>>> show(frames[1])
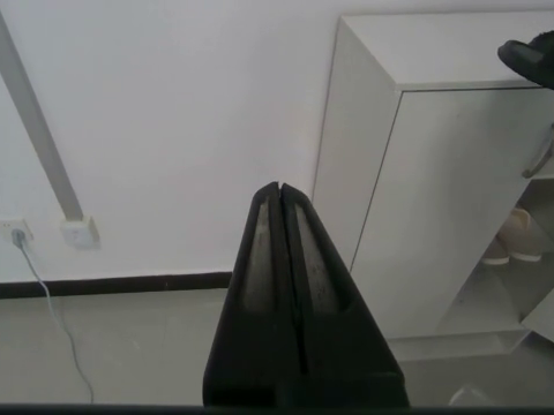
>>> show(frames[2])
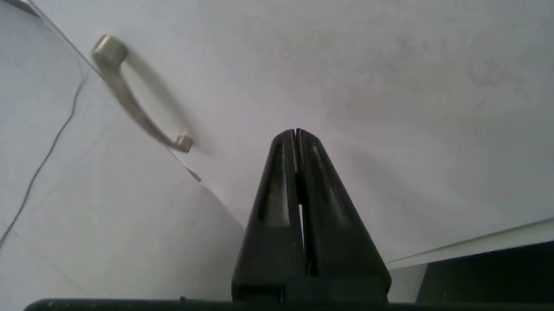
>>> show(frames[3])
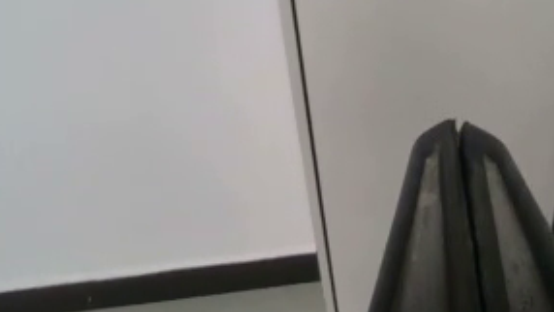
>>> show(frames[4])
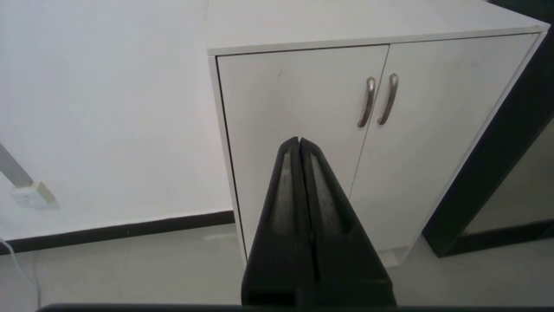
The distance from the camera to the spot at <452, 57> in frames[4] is 444 mm.
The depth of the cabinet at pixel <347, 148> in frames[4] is 535 mm.
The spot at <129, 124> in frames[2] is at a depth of 1054 mm.
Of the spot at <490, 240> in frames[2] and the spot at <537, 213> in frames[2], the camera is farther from the spot at <490, 240> in frames[2].
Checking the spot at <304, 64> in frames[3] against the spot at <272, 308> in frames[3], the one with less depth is the spot at <304, 64> in frames[3].
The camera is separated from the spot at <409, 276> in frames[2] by 730 mm.
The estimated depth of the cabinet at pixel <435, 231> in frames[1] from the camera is 652 mm.
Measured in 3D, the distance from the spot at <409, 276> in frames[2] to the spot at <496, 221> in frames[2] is 612 mm.
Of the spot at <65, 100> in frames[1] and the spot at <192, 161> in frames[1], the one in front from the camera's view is the spot at <65, 100> in frames[1].
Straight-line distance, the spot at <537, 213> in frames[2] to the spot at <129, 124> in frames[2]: 1135 mm.
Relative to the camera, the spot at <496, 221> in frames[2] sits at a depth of 214 mm.
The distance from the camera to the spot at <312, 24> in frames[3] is 480 mm.
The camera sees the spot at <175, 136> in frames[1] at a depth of 790 mm.
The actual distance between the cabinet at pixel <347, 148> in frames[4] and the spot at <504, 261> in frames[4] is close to 924 mm.
